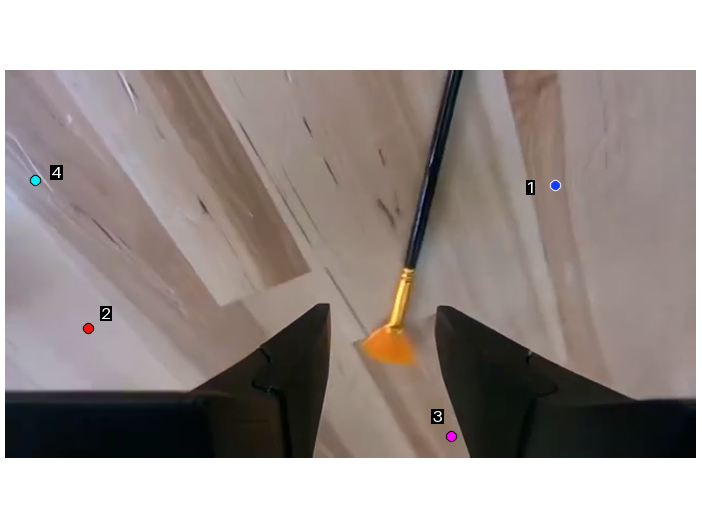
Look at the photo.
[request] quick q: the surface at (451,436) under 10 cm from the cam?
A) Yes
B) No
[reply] B) No
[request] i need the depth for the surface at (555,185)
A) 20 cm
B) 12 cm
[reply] B) 12 cm
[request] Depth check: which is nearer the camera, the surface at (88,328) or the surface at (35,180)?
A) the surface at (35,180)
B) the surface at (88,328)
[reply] A) the surface at (35,180)
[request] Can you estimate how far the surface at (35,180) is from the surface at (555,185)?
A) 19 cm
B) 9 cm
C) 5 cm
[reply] A) 19 cm
